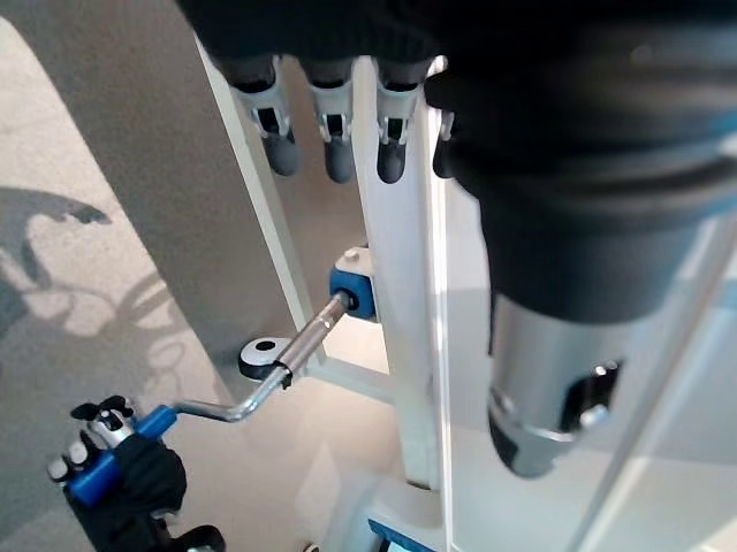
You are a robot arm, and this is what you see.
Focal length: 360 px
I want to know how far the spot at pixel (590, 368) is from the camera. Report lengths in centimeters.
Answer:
6.6 cm, roughly.
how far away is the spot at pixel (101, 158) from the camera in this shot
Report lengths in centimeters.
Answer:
About 44.6 cm from the camera.
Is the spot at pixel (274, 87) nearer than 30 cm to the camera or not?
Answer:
Yes
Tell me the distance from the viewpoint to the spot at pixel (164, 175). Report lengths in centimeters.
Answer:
Estimated at 50.3 cm.
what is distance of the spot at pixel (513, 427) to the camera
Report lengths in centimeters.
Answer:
Its depth is about 8.2 cm.
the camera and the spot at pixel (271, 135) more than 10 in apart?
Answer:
No
